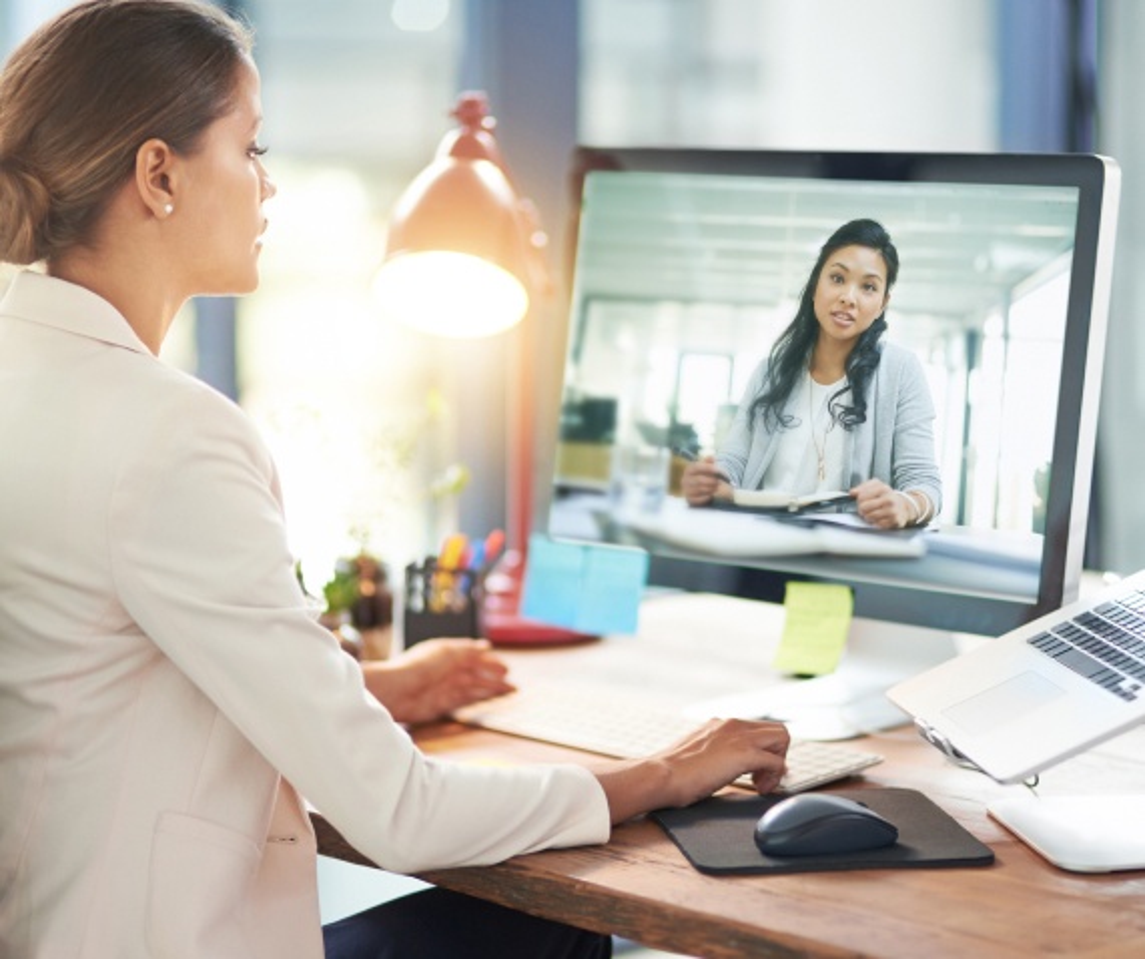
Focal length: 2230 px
the desk lamp at (474,299) → point (522,153) length = 0.61 meters
depth reading for the desk lamp at (474,299) = 2.43 meters
the computer monitor at (949,309) range from camera = 2.02 meters
distance camera to the monitor stand at (845,685) = 2.17 meters
range to the keyboard at (638,731) = 2.03 meters
nearest to cam (point (522,153)|the open laptop at (1039,687)) = The open laptop at (1039,687)
more distant of point (177,416) / point (949,305) = Point (949,305)
